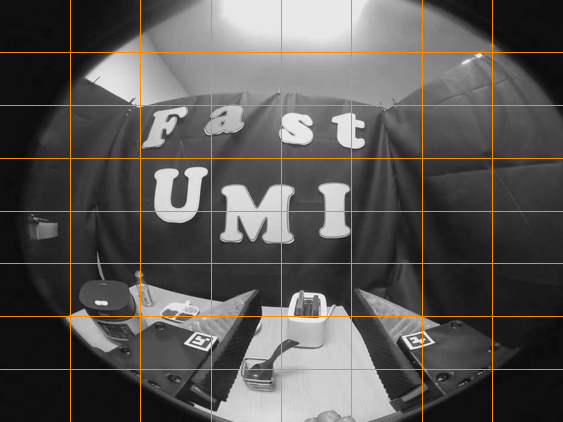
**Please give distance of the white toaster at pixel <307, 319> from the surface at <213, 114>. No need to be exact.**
Around 118 cm

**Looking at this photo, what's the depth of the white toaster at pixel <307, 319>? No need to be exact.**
Around 45 cm

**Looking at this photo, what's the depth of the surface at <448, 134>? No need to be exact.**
Around 49 cm

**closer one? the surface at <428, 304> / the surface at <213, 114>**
The surface at <428, 304>

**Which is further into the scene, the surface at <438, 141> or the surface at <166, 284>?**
The surface at <166, 284>

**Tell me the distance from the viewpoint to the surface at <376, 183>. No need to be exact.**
Around 91 cm

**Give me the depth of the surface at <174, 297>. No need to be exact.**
Around 76 cm

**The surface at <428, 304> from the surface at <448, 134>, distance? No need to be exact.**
Around 87 cm

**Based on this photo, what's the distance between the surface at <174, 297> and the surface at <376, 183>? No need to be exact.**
Around 129 cm

